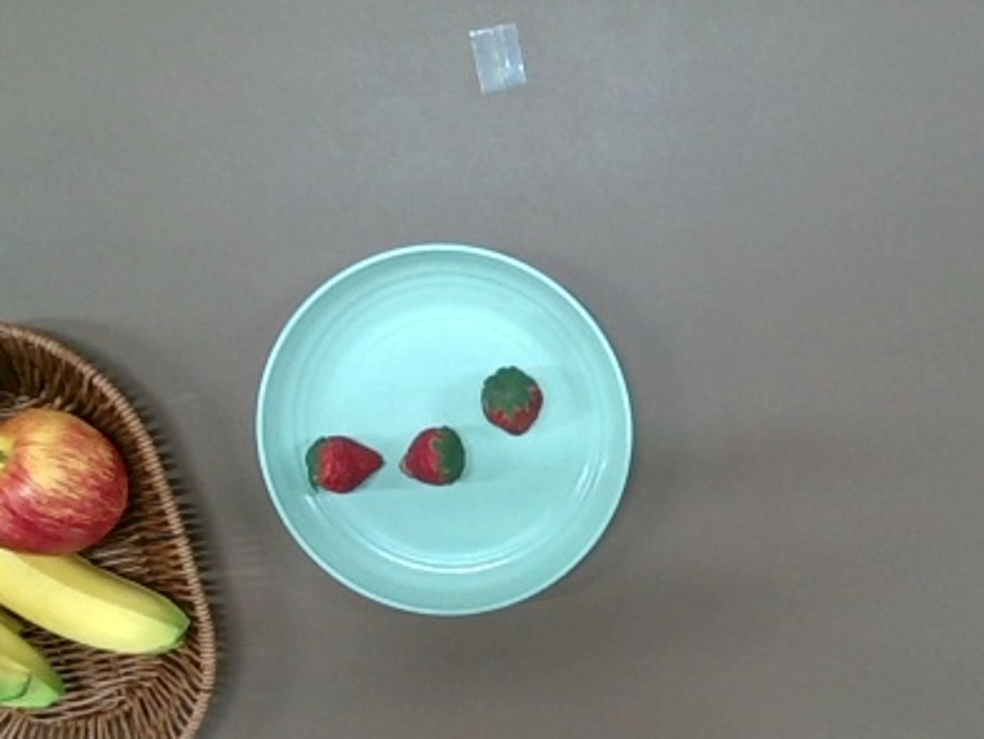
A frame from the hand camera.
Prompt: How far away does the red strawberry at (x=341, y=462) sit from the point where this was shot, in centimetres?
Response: 50.9 cm

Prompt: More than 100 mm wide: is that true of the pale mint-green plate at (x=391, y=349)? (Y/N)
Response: Y

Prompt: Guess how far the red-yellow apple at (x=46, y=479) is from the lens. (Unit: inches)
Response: 18.4 in

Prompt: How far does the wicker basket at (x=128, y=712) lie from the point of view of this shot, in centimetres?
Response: 55.7 cm

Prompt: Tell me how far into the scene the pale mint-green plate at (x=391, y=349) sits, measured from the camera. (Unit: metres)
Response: 0.523 m

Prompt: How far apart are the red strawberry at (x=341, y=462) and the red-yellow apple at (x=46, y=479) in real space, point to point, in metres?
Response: 0.141 m

